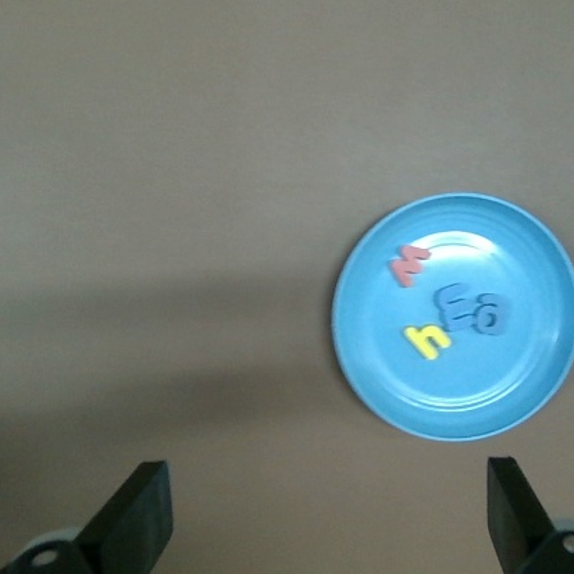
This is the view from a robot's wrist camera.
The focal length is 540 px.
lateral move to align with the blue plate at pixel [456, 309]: 0.087 m to the right.
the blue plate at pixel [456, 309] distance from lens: 0.439 m.
